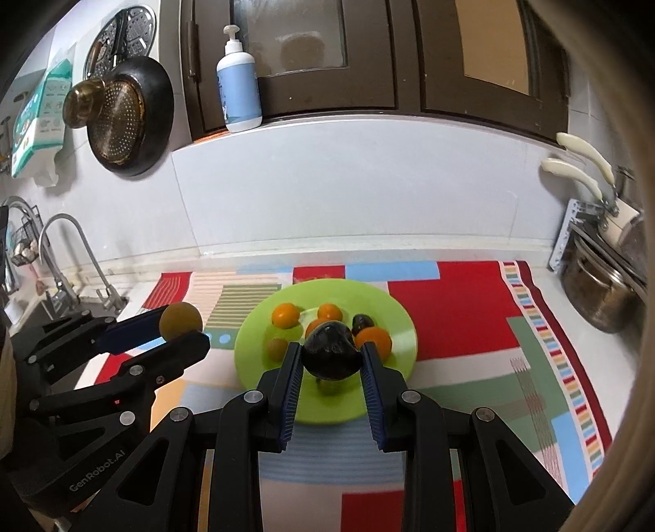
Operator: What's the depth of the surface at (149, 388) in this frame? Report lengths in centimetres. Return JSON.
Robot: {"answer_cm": 7.9}
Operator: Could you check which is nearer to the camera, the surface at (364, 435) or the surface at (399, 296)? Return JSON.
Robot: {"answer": "surface at (364, 435)"}
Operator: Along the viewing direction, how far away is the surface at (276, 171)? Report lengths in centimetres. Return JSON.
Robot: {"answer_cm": 34.0}
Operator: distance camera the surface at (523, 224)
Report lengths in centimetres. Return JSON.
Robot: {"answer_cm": 36.2}
